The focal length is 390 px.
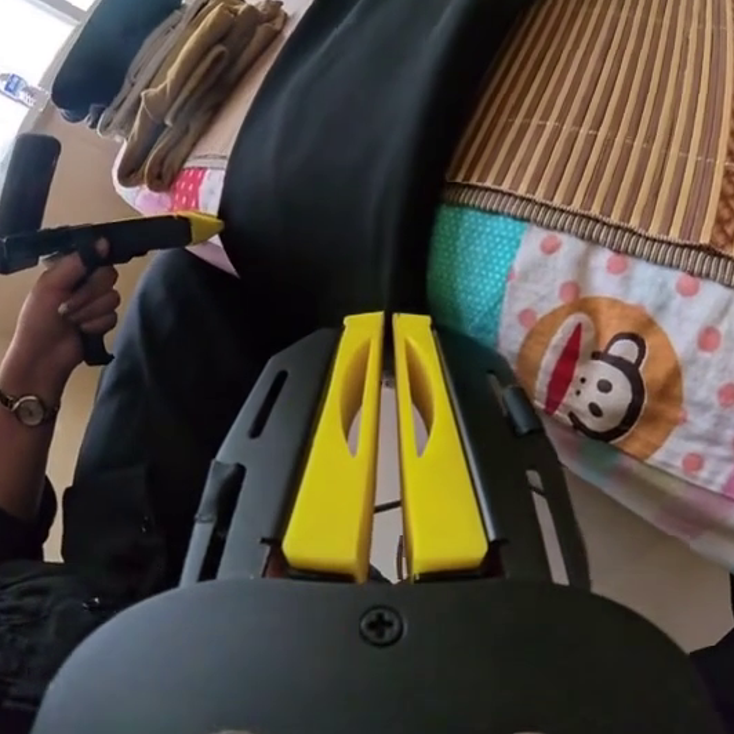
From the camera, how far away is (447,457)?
78mm

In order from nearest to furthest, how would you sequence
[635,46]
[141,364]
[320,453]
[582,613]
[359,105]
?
[582,613]
[320,453]
[635,46]
[359,105]
[141,364]

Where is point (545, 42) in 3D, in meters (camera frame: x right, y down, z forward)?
(0.093, -0.168, 0.143)

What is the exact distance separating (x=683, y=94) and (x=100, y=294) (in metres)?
0.38

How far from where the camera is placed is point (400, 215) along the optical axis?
0.521ft

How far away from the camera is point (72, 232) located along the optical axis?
0.739ft

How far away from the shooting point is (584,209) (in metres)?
0.12

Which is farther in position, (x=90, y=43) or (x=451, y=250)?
(x=90, y=43)

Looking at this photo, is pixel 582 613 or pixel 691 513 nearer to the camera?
pixel 582 613

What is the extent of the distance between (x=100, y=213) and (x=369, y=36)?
52.89 inches

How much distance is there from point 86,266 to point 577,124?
1.046 feet

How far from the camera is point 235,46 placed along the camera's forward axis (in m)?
0.33

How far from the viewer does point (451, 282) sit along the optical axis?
0.16 m

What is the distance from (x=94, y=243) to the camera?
9.21 inches

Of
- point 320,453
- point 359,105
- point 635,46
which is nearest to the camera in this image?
point 320,453

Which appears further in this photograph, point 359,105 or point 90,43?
point 90,43

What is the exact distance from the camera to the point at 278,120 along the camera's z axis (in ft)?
0.78

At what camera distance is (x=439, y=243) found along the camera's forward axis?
0.541 ft

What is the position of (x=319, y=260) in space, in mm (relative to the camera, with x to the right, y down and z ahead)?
(-26, -57, 204)

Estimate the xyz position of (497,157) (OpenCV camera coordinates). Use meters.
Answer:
(0.057, -0.091, 0.148)

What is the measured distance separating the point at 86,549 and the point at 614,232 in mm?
387

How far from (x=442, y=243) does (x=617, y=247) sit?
0.245ft

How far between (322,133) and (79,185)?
133.9 centimetres
